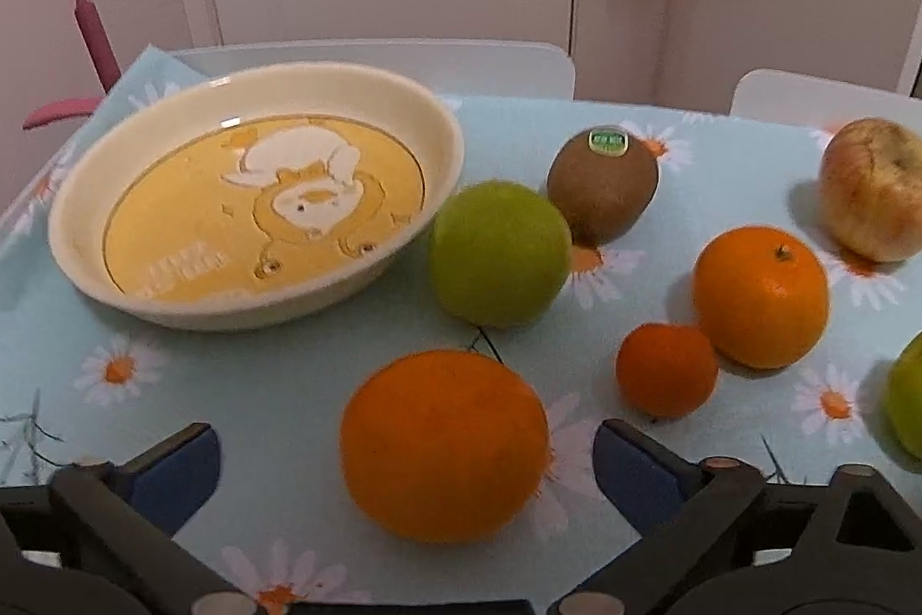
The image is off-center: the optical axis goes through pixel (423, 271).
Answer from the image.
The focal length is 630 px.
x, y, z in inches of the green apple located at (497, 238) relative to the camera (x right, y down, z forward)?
(1.2, -0.6, 8.4)
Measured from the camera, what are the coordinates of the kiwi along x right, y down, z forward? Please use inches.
(3.3, -1.9, 10.2)
